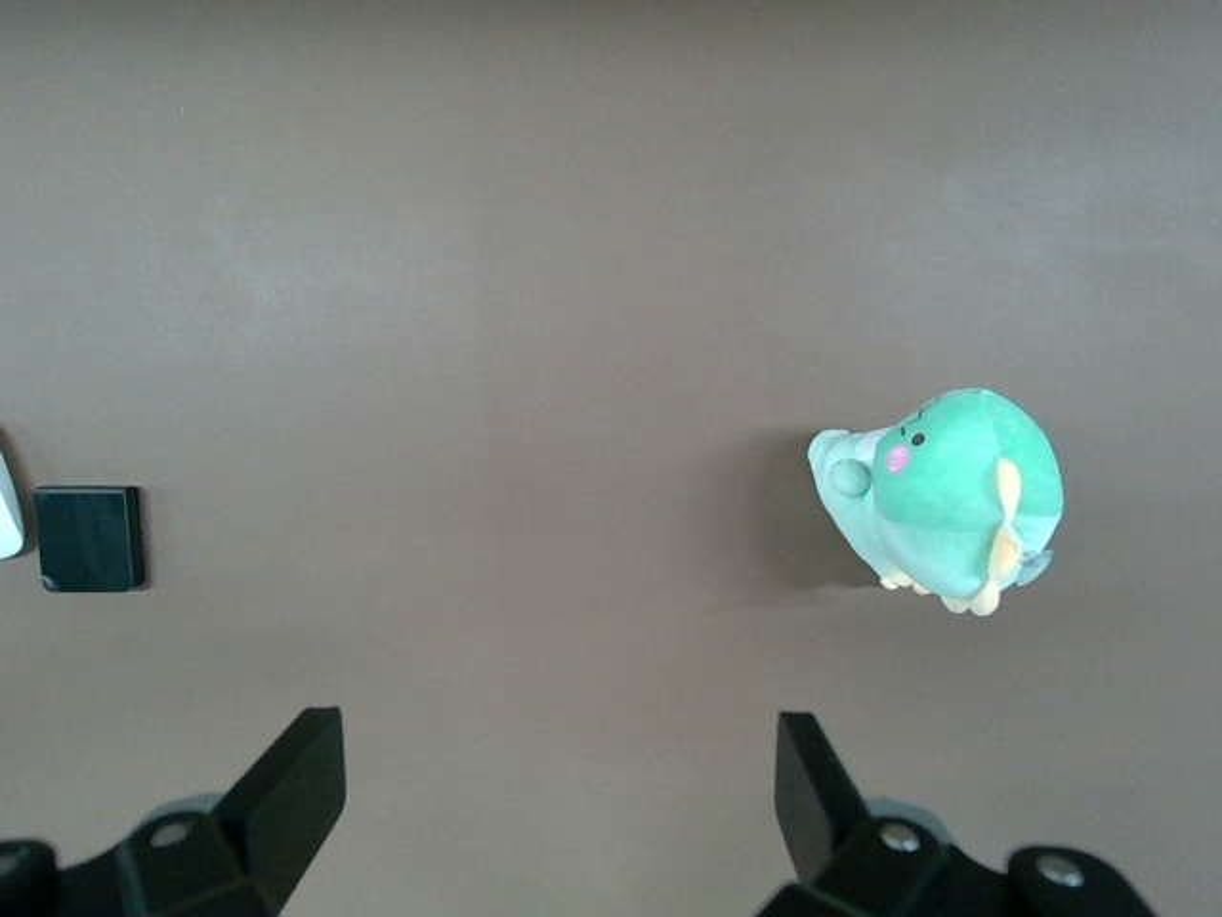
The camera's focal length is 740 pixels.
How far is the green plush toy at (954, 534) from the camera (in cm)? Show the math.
Physical span ~ 12.4 cm
Opposite edges: (917, 411), (979, 613)
Span in pixels = sqrt((979 - 917)**2 + (613 - 411)**2) = 211 px
Depth = focal length * physical span / span in pixels = 740 * 12.4 / 211 = 43.5 cm
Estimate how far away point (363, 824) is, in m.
0.624
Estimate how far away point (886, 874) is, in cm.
9.7
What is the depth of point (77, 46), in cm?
54.2
